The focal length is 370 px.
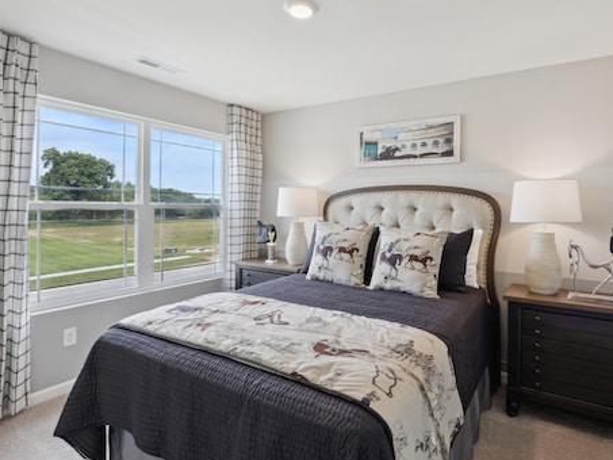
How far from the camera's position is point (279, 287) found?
8.21ft

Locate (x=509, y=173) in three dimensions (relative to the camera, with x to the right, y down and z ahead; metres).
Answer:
(1.55, -0.43, 2.59)

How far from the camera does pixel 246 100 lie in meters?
3.65

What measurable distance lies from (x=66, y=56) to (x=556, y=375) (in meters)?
3.81

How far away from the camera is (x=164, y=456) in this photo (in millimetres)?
1504

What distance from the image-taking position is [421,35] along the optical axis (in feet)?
6.89

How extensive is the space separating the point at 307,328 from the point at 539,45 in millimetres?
2201

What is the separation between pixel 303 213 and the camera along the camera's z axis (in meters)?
3.41

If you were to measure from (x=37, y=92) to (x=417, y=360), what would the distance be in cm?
280

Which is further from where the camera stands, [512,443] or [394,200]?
[394,200]

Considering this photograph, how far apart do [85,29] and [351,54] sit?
161cm

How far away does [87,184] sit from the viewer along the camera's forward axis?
2.96 metres

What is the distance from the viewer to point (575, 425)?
2.05 meters

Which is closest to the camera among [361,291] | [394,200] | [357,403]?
[357,403]

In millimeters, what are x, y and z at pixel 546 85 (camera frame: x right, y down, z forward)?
(1732, -1040, 2408)

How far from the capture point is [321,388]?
3.86 ft

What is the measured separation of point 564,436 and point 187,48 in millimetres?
3327

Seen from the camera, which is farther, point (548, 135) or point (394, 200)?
point (394, 200)

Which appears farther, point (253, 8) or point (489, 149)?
point (489, 149)

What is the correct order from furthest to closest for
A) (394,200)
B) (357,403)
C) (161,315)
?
1. (394,200)
2. (161,315)
3. (357,403)

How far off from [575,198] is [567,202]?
7 cm

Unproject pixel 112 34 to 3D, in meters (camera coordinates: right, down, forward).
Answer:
(-1.16, -1.20, 2.35)

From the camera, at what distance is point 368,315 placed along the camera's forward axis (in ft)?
6.18
